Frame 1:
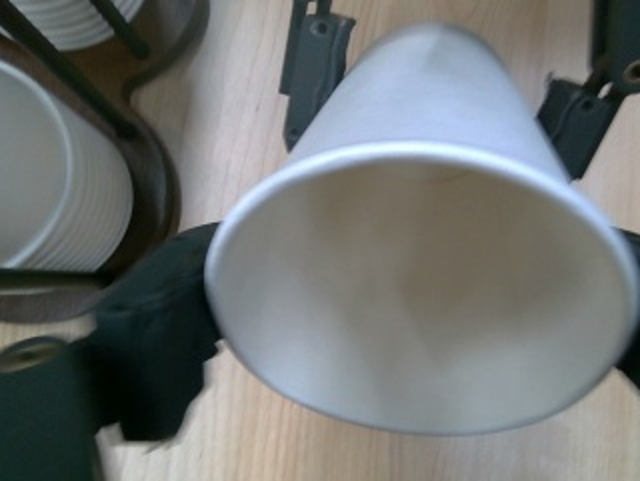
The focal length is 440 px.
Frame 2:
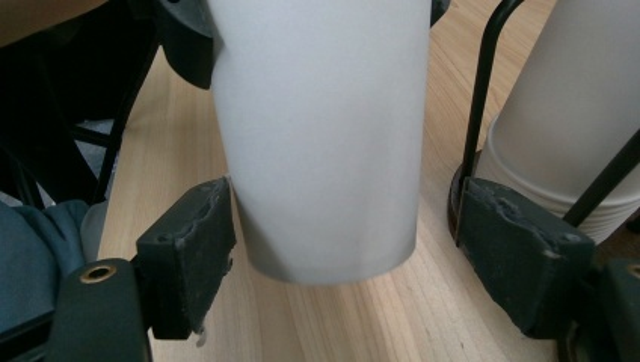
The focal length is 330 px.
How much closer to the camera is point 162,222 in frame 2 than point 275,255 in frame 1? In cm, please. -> 2.2
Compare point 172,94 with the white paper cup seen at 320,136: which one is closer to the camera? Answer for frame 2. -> white paper cup seen at 320,136
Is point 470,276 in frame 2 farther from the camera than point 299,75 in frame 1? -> Yes
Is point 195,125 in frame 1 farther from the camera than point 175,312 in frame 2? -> Yes
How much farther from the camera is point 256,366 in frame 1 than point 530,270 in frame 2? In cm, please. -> 2.1
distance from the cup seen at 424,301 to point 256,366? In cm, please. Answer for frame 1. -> 4.5
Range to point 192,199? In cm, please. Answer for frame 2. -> 8.5
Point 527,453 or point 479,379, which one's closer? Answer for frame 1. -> point 479,379
